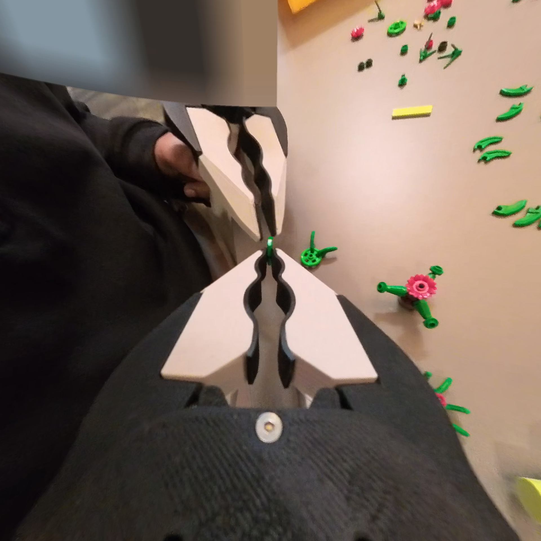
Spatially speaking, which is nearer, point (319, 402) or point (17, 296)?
point (319, 402)

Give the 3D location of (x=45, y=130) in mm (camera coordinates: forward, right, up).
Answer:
(185, -183, 114)

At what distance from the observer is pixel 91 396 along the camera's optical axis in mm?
160

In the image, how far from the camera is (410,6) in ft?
0.856

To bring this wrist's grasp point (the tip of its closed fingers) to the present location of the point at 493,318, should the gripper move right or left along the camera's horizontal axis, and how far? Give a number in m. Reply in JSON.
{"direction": "right", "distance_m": 0.142}

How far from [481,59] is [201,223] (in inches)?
12.49

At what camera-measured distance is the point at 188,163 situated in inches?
7.76

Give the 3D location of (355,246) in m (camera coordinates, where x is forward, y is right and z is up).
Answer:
(0.193, 0.072, 0.020)

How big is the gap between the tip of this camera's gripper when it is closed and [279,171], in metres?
0.056

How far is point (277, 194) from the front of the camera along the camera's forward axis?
0.496ft

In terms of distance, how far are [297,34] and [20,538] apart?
48.2 cm

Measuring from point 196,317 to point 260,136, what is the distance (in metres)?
0.145

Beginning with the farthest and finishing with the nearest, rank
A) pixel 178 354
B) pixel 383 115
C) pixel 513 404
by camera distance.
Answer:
pixel 383 115
pixel 513 404
pixel 178 354

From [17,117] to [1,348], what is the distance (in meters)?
0.168

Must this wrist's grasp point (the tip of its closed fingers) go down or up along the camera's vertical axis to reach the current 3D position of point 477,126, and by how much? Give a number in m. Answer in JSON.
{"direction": "up", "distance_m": 0.105}

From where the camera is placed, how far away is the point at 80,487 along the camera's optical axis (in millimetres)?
43

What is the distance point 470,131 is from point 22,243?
0.353 metres

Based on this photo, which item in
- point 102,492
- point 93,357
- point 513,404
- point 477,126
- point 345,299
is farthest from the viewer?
point 477,126

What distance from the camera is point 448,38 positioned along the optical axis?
228 millimetres

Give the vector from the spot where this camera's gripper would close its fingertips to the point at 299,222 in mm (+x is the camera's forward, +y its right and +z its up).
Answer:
(69, 28, 32)

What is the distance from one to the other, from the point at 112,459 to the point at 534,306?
216mm

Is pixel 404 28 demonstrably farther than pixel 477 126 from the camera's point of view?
Yes

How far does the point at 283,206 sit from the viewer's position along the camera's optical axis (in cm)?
15.6

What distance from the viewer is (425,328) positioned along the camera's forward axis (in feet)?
0.512

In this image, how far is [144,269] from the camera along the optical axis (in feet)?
0.708

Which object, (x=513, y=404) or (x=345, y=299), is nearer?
(x=345, y=299)

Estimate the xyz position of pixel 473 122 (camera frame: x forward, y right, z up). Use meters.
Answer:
(0.191, 0.171, 0.124)
